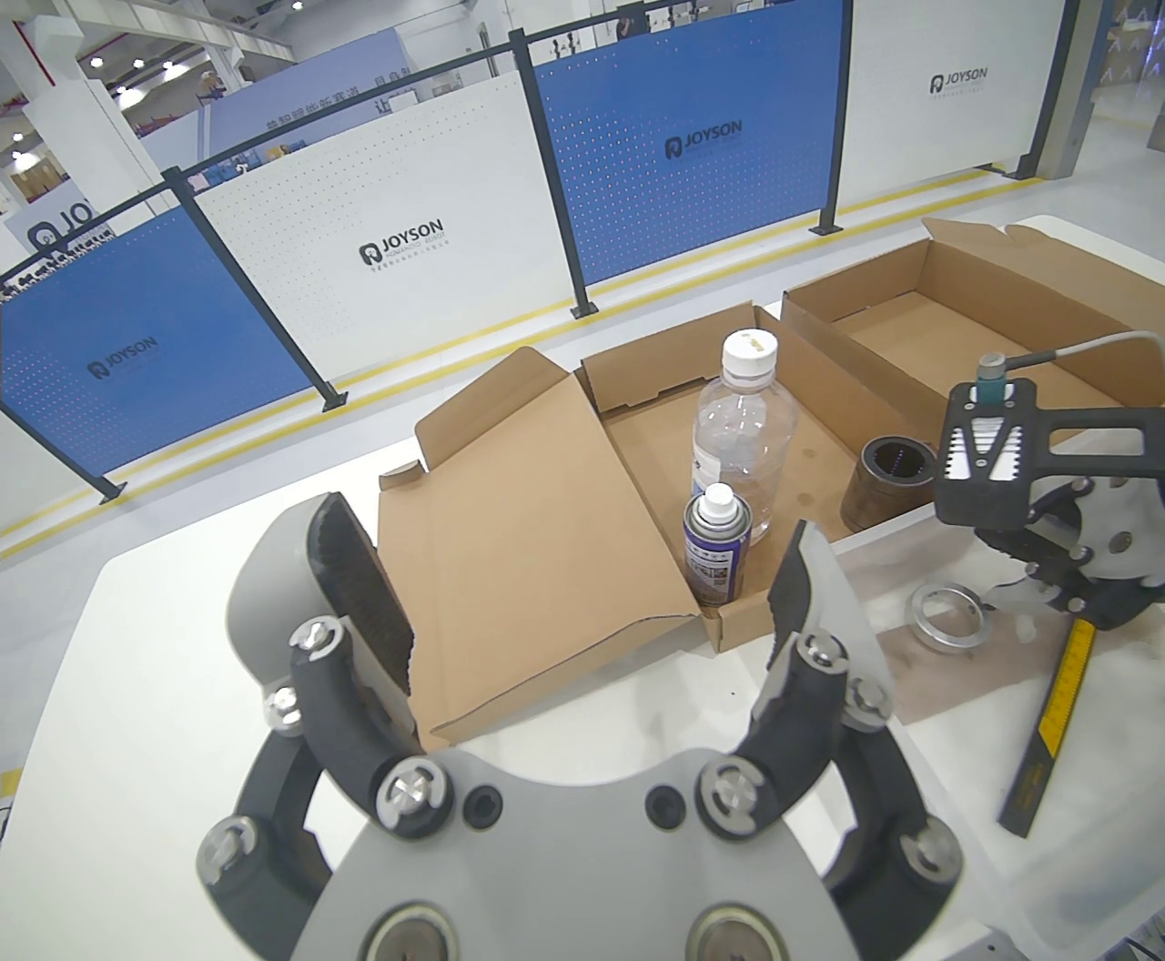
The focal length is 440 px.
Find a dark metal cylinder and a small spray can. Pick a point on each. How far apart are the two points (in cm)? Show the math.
Dark metal cylinder: pixel (892, 481), depth ≈ 29.9 cm
Small spray can: pixel (717, 521), depth ≈ 27.5 cm
Offset in the image plane ≈ 13.5 cm
Depth offset = 29.9 − 27.5 = 2.4 cm
Straight-line distance = √(offset in the image plane² + depth offset²) = √(13.5² + 2.4²) = 13.7 cm
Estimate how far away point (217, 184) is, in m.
1.671
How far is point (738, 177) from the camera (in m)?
2.126
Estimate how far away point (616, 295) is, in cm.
239.1
